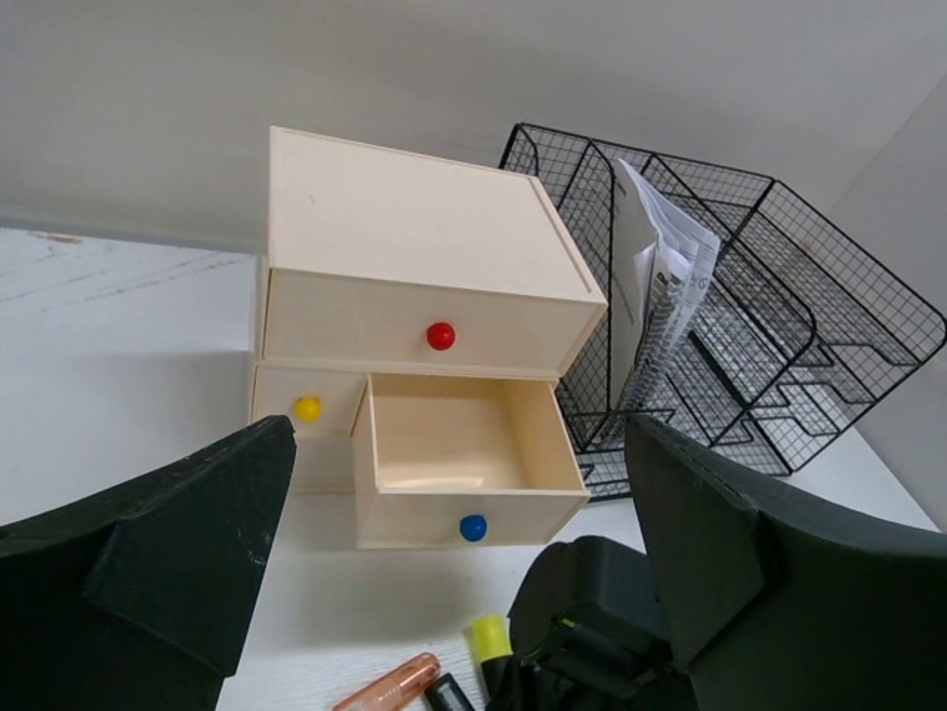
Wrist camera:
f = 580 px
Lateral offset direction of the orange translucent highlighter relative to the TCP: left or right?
left
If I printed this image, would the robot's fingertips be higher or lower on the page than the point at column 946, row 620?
higher
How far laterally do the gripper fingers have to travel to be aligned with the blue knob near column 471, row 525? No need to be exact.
right by 2 mm
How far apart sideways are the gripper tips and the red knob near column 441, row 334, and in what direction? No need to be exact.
left by 17 mm
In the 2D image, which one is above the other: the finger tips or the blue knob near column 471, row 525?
the finger tips
